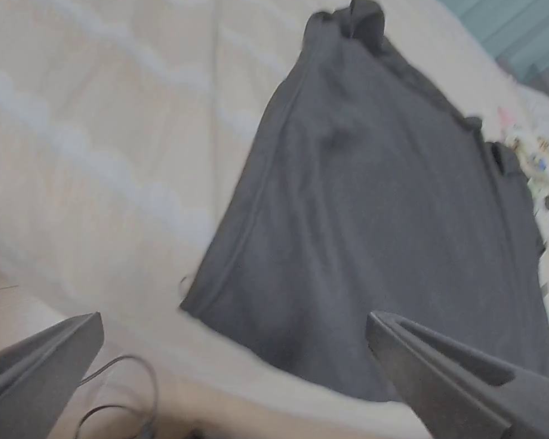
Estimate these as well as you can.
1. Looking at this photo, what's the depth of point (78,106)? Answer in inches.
5 inches
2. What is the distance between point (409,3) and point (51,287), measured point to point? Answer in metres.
0.85 metres
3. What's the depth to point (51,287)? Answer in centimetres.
11 centimetres
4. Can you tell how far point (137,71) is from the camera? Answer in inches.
6 inches
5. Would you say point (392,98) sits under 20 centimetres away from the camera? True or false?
false
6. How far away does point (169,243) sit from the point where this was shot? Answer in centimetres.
14 centimetres
